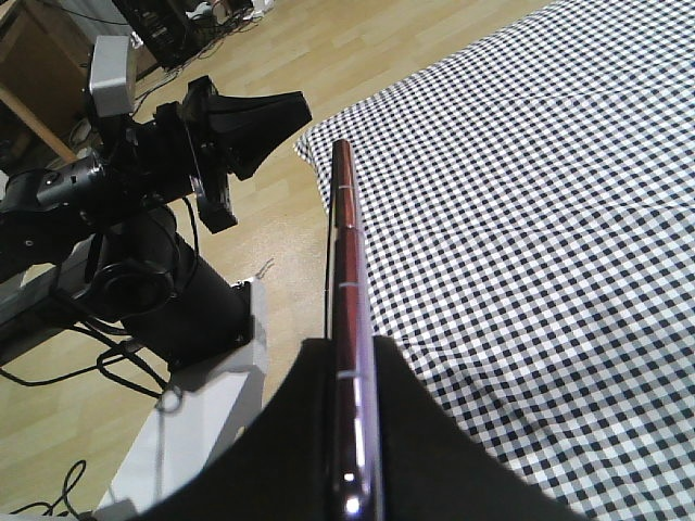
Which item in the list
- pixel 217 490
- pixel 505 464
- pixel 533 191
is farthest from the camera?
pixel 533 191

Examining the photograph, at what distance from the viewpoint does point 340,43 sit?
2.829m

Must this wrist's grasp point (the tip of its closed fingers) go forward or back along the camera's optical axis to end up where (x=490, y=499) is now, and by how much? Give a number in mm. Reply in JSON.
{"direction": "back", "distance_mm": 59}

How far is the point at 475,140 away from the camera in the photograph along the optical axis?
992 mm

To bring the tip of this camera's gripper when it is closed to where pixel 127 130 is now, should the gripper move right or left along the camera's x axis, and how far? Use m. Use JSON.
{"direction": "left", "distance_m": 0.163}

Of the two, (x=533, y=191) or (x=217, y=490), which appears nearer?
(x=217, y=490)

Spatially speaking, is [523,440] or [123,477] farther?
[523,440]

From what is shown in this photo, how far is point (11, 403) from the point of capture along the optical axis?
6.199 feet

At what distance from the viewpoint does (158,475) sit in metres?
0.489

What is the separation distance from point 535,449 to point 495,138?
56.3 cm

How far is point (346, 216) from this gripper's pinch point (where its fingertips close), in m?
0.048

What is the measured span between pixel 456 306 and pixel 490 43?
705 millimetres

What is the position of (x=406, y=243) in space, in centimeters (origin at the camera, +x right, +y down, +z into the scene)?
(9.3, -0.3, 88.9)

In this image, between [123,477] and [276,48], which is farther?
[276,48]

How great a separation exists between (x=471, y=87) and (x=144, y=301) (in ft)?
2.812

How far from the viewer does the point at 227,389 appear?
50.7cm

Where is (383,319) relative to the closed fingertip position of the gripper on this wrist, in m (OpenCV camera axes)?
(0.050, 0.083, 0.688)

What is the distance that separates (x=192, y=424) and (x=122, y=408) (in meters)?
1.313

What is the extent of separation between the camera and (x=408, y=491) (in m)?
0.063

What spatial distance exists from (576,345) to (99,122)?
22.96 inches

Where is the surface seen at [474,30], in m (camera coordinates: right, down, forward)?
(0.552, -0.965, 2.418)

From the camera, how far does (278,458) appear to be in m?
0.071

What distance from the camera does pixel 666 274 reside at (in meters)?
0.687

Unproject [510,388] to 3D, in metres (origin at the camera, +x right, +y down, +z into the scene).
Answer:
(0.197, 0.176, 0.665)

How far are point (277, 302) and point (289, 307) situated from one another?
0.058 m

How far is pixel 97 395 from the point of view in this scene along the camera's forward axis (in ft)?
5.667

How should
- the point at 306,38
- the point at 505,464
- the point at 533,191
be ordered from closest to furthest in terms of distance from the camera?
the point at 505,464
the point at 533,191
the point at 306,38
